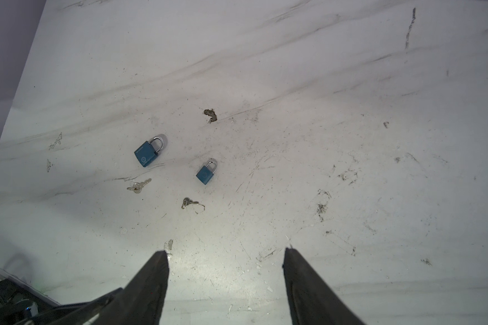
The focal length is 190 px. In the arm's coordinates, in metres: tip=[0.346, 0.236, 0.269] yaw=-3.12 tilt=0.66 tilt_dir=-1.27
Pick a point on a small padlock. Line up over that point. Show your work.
Small padlock: pixel (206, 173)
Where the gripper would land: (251, 205)
Gap right in the picture ≈ -0.082 m
Gap up in the picture ≈ 0.055 m
Picture right, in the arm's axes = (cos(yaw), sin(yaw)) = (cos(-3.12), sin(-3.12)) = (-1.000, -0.022)
Picture up, in the arm's axes = (-sin(yaw), cos(yaw)) = (0.022, -1.000)
Move = gap right × picture right + gap up × picture up = -0.082 × (-1.000, -0.022) + 0.055 × (0.022, -1.000) = (0.083, -0.053) m
New position = tip + move = (0.346, 0.236) + (0.083, -0.053) = (0.429, 0.183) m
Distance to move = √(0.083² + (-0.053)²) = 0.098 m
Lined up before the move (within 0.02 m)? 0.098 ≥ 0.02, so no
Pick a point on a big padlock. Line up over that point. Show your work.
Big padlock: pixel (148, 152)
Where the gripper would land: (251, 205)
Gap right in the picture ≈ -0.199 m
Gap up in the picture ≈ 0.095 m
Picture right, in the arm's axes = (cos(yaw), sin(yaw)) = (cos(-3.12), sin(-3.12)) = (-1.000, -0.022)
Picture up, in the arm's axes = (-sin(yaw), cos(yaw)) = (0.022, -1.000)
Move = gap right × picture right + gap up × picture up = -0.199 × (-1.000, -0.022) + 0.095 × (0.022, -1.000) = (0.201, -0.091) m
New position = tip + move = (0.346, 0.236) + (0.201, -0.091) = (0.547, 0.145) m
Distance to move = √(0.201² + (-0.091)²) = 0.221 m
Lined up before the move (within 0.02 m)? 0.221 ≥ 0.02, so no
